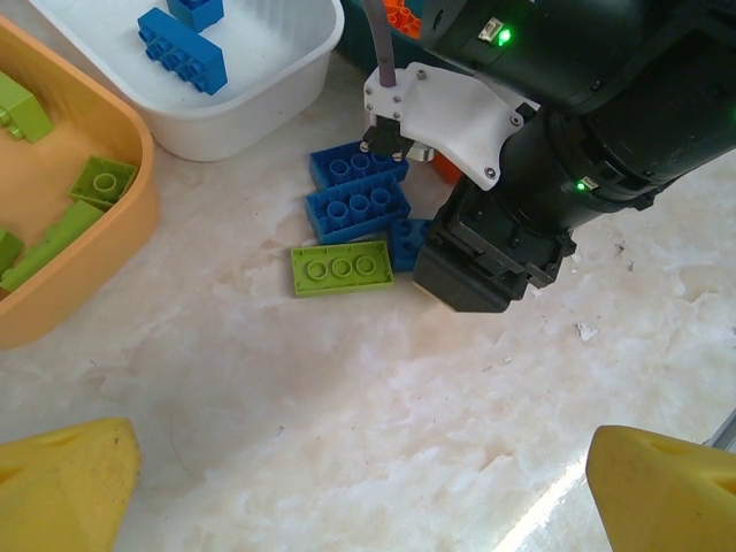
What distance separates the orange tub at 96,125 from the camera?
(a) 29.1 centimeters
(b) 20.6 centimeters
a
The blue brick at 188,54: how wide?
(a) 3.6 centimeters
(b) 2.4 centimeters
a
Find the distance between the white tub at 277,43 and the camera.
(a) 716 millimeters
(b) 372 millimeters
b
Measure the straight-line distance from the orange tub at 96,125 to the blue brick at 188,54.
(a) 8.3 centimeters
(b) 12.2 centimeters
a
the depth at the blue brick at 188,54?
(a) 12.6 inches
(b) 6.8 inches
a
